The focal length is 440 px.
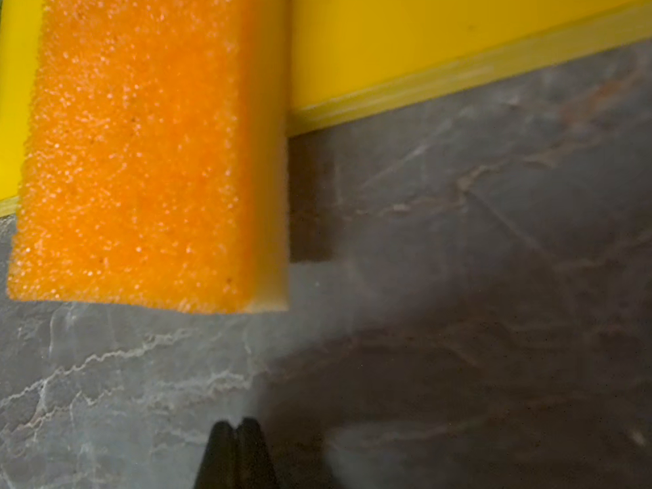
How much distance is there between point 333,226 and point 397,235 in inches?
0.56

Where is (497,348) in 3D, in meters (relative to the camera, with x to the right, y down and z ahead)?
(0.029, 0.017, 0.091)

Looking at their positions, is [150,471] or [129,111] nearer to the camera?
[129,111]

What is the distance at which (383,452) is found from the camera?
0.095 m

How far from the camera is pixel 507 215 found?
92 millimetres

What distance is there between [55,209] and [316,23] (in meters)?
0.074

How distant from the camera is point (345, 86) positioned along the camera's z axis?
0.308 feet

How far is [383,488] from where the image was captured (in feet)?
0.310

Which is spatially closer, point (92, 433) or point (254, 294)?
point (254, 294)

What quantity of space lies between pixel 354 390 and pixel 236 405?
0.029 m

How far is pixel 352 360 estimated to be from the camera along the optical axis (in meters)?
0.099

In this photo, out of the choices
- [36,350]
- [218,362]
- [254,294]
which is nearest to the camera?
[254,294]

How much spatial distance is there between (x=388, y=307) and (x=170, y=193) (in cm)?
5.0

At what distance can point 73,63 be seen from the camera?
0.325 ft

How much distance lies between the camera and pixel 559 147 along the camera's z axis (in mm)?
91

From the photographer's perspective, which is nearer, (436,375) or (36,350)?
(436,375)

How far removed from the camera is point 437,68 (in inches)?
3.48

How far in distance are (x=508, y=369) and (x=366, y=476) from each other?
0.110 feet

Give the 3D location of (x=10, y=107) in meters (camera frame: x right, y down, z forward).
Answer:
(-0.116, -0.047, 0.138)

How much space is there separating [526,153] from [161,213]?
71 millimetres

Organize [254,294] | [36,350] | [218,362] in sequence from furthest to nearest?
1. [36,350]
2. [218,362]
3. [254,294]

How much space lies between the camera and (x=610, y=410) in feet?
0.278

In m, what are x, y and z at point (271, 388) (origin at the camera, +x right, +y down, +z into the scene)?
(-0.013, 0.031, 0.105)
